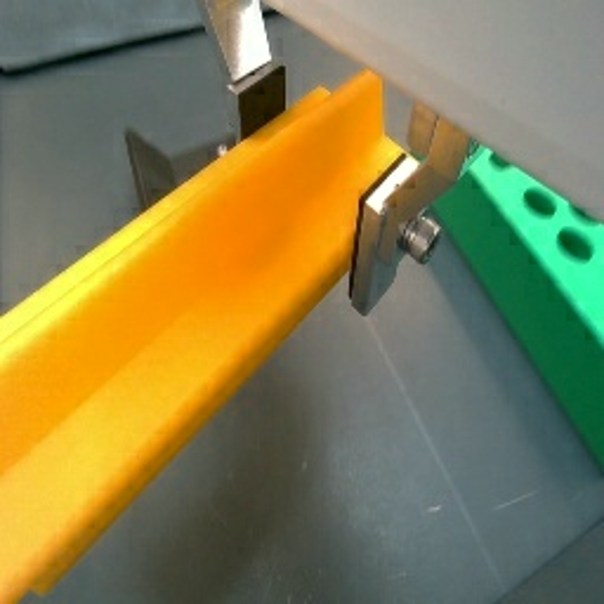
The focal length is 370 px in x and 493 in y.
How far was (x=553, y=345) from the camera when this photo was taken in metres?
0.24

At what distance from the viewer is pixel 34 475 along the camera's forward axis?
107 millimetres

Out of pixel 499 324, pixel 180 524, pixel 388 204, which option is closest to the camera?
pixel 388 204

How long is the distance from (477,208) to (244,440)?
20.7 cm

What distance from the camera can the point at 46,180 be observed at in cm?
32.4

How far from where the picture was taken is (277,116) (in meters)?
0.16

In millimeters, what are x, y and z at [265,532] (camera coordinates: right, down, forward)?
(-17, 97, 205)

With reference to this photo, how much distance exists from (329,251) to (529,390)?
7.28 inches

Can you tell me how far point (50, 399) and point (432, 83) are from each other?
121 millimetres

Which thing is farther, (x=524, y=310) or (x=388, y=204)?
(x=524, y=310)

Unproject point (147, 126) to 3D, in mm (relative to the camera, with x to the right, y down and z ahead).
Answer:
(-146, -130, 361)

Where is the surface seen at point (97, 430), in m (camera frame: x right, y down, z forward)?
(-0.062, 0.030, 0.114)

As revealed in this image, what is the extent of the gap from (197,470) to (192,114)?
0.886ft

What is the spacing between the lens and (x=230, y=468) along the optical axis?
22.0 centimetres

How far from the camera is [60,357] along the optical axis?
0.11 meters

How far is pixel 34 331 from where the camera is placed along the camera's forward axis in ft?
0.35

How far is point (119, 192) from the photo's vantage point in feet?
1.05

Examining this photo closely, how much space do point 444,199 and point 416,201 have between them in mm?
204

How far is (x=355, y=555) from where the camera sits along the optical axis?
0.657ft

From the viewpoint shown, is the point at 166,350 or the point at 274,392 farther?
the point at 274,392

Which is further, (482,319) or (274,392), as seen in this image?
(482,319)

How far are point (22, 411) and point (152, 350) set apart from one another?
3.8cm

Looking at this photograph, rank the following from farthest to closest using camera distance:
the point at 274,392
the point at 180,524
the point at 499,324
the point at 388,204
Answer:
the point at 499,324 > the point at 274,392 > the point at 180,524 > the point at 388,204
